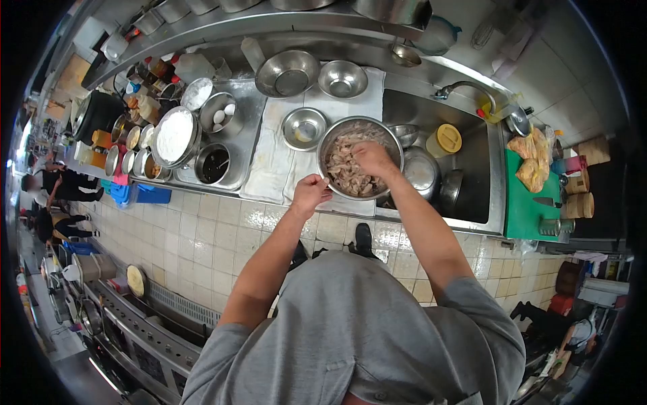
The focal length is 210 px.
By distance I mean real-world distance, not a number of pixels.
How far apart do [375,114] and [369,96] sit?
79 mm

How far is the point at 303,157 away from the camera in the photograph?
0.682 meters

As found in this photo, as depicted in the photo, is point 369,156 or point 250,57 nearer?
point 369,156

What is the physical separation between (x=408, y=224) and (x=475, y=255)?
1.799 metres

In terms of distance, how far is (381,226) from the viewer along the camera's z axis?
5.144 ft

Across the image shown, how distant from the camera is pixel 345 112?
26.52 inches

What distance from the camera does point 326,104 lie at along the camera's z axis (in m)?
0.683

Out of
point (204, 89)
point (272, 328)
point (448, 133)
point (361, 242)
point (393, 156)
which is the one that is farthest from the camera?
point (361, 242)

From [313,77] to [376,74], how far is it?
25.2 centimetres

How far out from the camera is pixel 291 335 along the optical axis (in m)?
0.223

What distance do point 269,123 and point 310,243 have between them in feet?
3.500

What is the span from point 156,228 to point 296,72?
2.276m

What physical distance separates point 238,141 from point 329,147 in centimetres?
34.2

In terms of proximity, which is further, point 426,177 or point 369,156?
point 426,177

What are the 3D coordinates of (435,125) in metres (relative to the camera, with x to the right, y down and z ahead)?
(0.560, -0.385, 0.895)

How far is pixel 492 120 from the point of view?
0.683m

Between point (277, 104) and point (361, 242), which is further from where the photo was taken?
point (361, 242)

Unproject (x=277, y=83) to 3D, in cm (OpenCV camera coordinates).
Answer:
(-18.7, -46.3, 70.3)

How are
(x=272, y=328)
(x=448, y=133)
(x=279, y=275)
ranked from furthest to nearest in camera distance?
(x=448, y=133) > (x=279, y=275) > (x=272, y=328)

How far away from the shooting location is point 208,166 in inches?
26.47

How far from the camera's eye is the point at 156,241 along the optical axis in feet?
5.823

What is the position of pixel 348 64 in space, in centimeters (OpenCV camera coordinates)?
(7.9, -47.1, 60.1)

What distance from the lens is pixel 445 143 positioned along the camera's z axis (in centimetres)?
84.9
